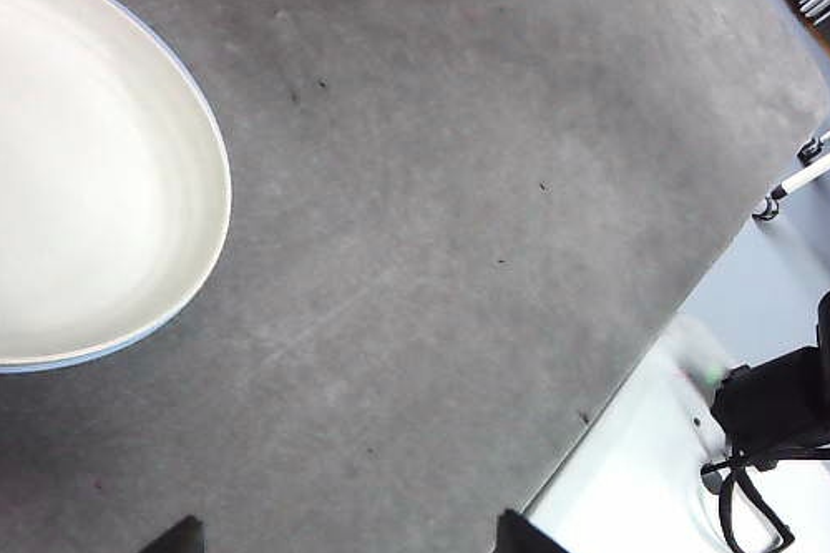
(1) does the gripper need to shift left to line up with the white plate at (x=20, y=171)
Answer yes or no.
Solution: Yes.
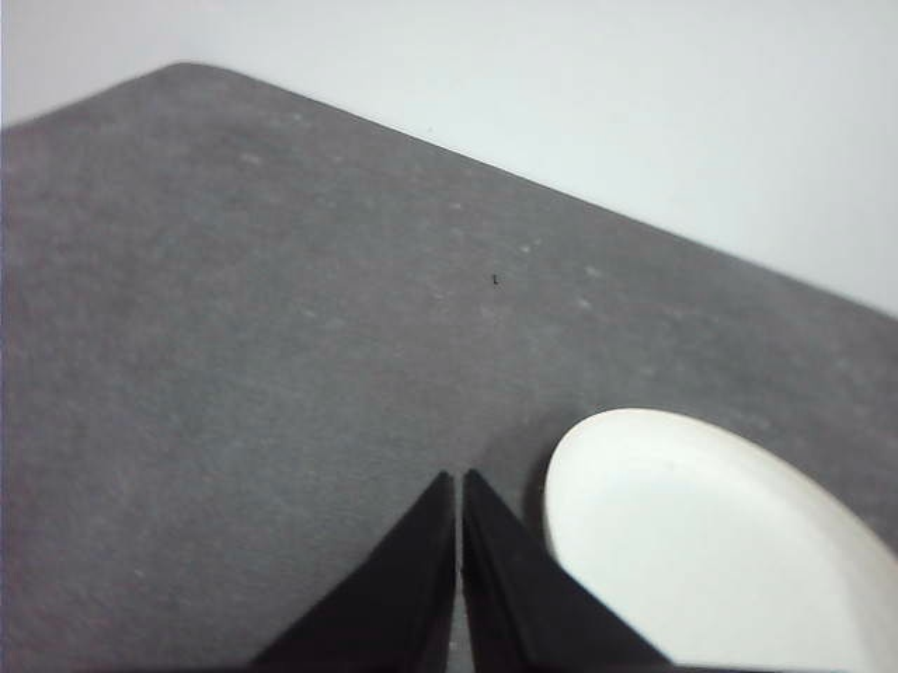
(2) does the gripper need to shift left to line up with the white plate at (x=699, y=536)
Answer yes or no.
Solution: No.
